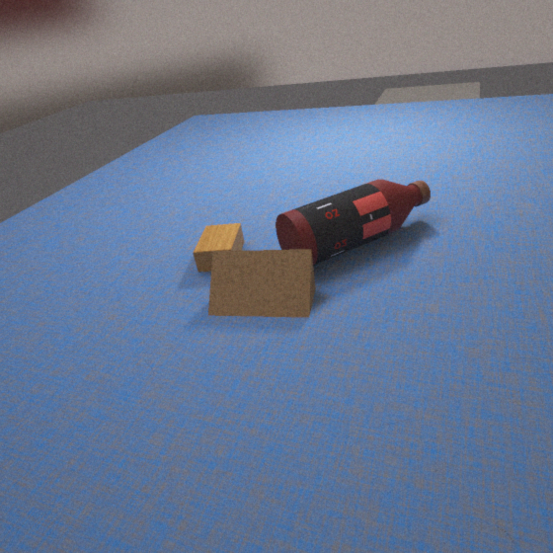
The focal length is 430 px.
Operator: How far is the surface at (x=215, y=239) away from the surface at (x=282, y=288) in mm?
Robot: Approx. 133 millimetres.
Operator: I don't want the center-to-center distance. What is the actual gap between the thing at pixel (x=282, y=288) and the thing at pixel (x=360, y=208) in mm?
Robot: Approx. 15 millimetres.
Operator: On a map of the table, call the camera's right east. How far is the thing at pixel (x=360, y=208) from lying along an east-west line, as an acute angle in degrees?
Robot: Approx. 28°.
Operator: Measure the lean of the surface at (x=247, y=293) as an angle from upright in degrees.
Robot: Approx. 45°.
